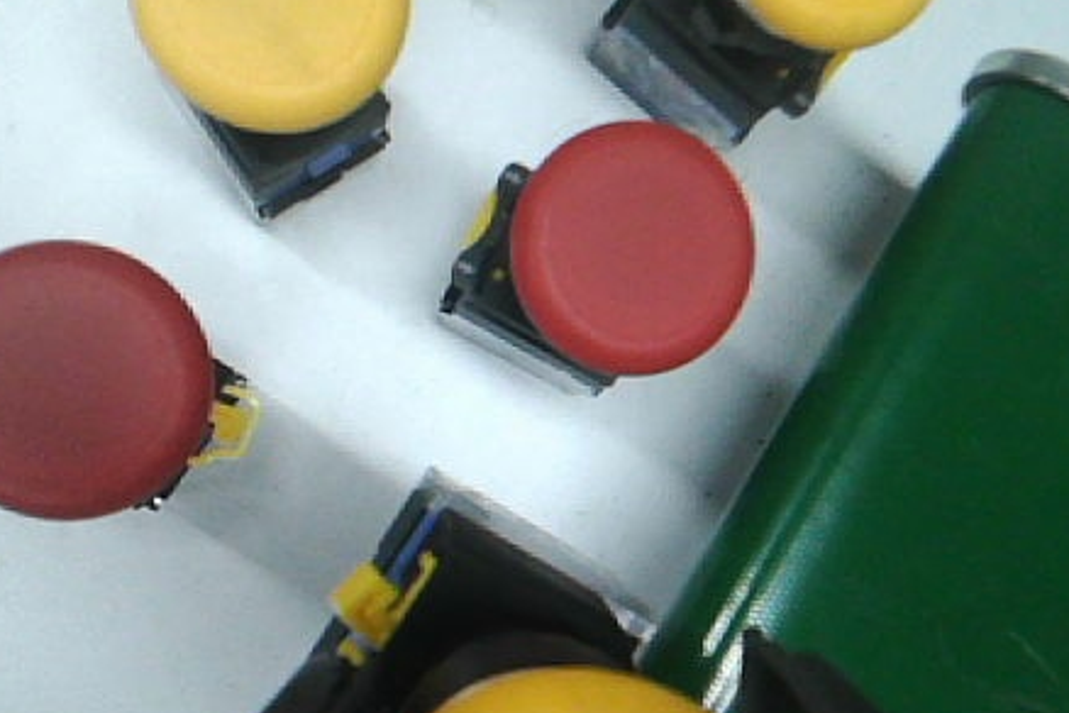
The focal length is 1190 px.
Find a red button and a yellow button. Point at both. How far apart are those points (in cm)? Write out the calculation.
Red button: pixel (67, 369), depth ≈ 16.4 cm
Yellow button: pixel (277, 25), depth ≈ 16.7 cm
Difference in the image plane ≈ 5.6 cm
Depth difference = 16.7 − 16.4 = 0.3 cm
Straight-line distance = √(difference in the image plane² + depth difference²) = √(5.6² + 0.3²) = 5.6 cm
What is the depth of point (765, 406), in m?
0.264
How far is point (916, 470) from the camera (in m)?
0.198
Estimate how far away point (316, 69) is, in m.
0.169
